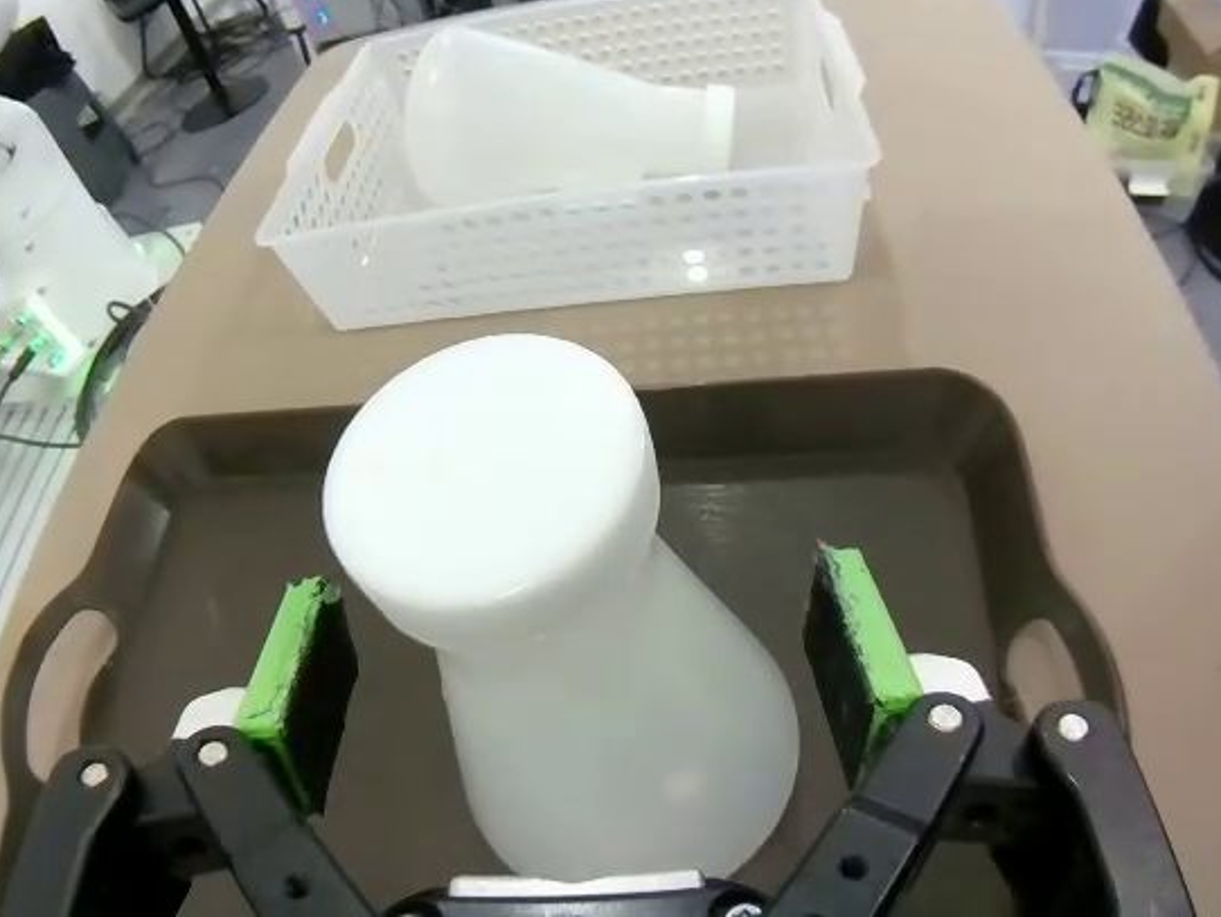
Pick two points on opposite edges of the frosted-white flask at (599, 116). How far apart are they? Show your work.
True size ≈ 16.5 cm
Edges: (406, 116), (733, 116)
Apparent size = 733 − 406 = 327 px
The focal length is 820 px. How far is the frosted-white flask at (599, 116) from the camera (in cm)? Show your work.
Depth = focal length × true size / apparent size = 820 × 16.5 / 327 = 41.4 cm
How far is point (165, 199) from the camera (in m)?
2.418
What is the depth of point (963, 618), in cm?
25.1
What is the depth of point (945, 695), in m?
0.090
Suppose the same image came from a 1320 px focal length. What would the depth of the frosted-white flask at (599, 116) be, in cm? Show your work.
Depth = focal length × true size / apparent size = 1320 × 16.5 / 327 = 66.6 cm
